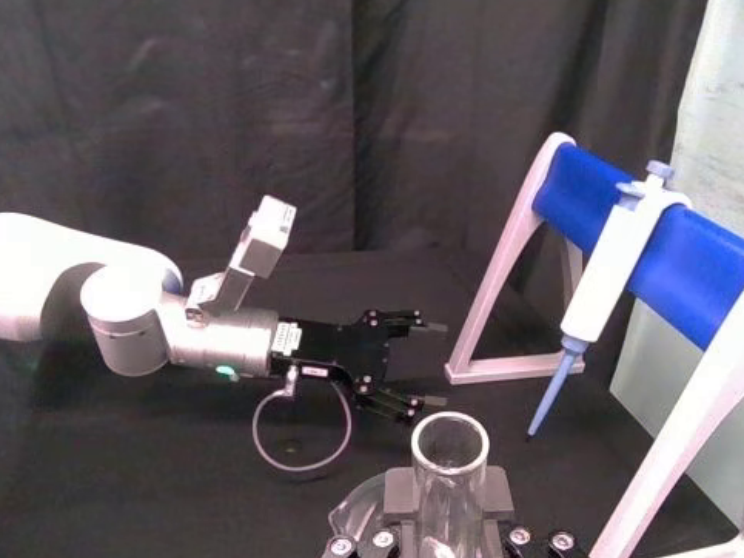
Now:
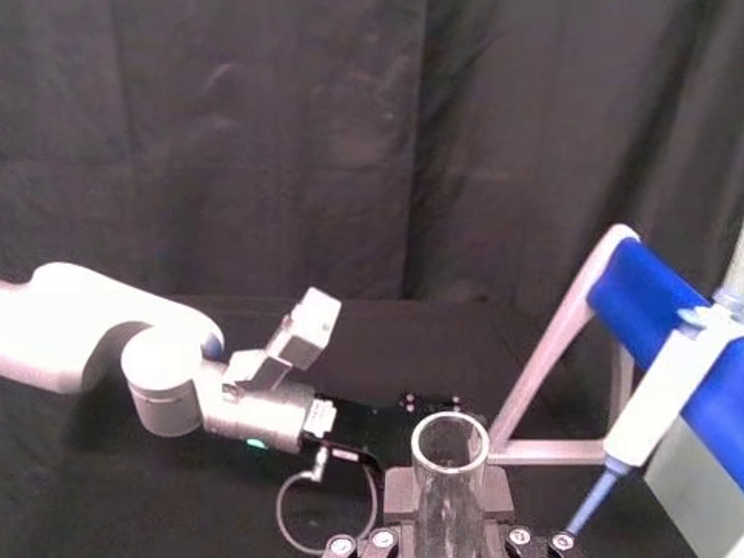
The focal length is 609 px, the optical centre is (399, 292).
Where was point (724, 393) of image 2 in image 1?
[665, 257]
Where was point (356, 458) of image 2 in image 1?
[326, 373]
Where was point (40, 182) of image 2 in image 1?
out of view
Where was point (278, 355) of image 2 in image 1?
[238, 265]
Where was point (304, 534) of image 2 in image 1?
[283, 458]
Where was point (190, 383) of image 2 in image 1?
[153, 313]
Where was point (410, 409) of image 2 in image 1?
[374, 323]
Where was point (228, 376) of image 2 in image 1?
[191, 302]
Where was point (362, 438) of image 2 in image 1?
[331, 353]
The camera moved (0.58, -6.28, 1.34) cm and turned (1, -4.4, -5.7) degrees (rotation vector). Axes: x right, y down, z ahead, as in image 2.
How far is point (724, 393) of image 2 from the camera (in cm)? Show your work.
In image 1: (665, 257)
Lens distortion: small
With the camera's turn undone = (665, 257) rotated by (-1, 4.4, 5.7) degrees = (724, 296)
Shift in y = 296 - 393 = -97 px
Pixels from centre = 296 - 292 = 4 px
Depth = (focal length × move down - pixels from centre × move ahead) / shift = (609 × (-6.28) - 4 × 1.34) / (-97) = (-3824.52 - 5.36) / (-97) = -3829.88 / (-97) = 39.5 cm
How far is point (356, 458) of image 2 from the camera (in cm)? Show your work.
In image 1: (326, 373)
Lens distortion: small
With the camera's turn undone = (326, 373) rotated by (-1, 4.4, 5.7) degrees = (365, 378)
Shift in y = 378 - 458 = -80 px
Pixels from centre = 378 - 292 = 86 px
Depth = (focal length × move down - pixels from centre × move ahead) / shift = (609 × (-6.28) - 86 × 1.34) / (-80) = (-3824.52 - 115.24) / (-80) = -3939.76 / (-80) = 49.2 cm
